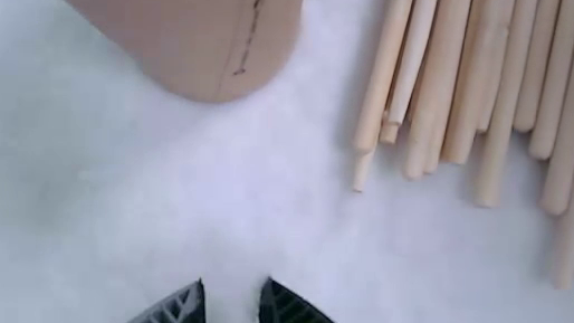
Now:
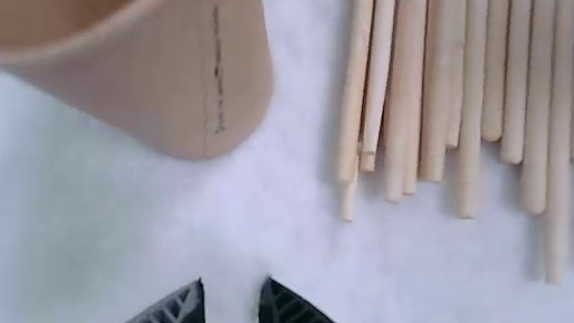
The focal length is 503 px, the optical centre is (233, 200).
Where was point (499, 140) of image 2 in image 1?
[530, 132]
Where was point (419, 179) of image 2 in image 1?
[441, 159]
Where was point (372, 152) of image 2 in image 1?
[397, 123]
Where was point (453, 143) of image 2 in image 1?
[483, 128]
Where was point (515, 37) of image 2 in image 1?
[564, 26]
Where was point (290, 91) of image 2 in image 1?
[316, 46]
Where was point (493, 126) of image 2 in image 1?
[526, 117]
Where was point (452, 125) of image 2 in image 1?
[485, 109]
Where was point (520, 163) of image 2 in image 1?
[548, 160]
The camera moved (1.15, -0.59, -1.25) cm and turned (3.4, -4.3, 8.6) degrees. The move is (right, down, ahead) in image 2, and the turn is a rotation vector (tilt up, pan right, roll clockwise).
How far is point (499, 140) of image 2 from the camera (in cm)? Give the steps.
Match in image 1: (530, 132)
Lens distortion: small
With the camera's turn undone = (530, 132) rotated by (-3.4, 4.3, -8.6) degrees = (568, 111)
Disparity in x = 568 - 499 = 69 px
Pixels from centre = 568 - 233 = 335 px
Depth = (focal length * move right - pixels from centre * move ahead) / disparity = (503 * 1.15 - 335 * (-1.25)) / 69 = (578.45 - (-418.75)) / 69 = 997.2 / 69 = 14.5 cm
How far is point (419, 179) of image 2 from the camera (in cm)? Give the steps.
Match in image 1: (441, 159)
Lens distortion: small
With the camera's turn undone = (441, 159) rotated by (-3.4, 4.3, -8.6) degrees = (479, 154)
Disparity in x = 479 - 419 = 60 px
Pixels from centre = 479 - 233 = 246 px
Depth = (focal length * move right - pixels from centre * move ahead) / disparity = (503 * 1.15 - 246 * (-1.25)) / 60 = (578.45 - (-307.5)) / 60 = 885.95 / 60 = 14.8 cm
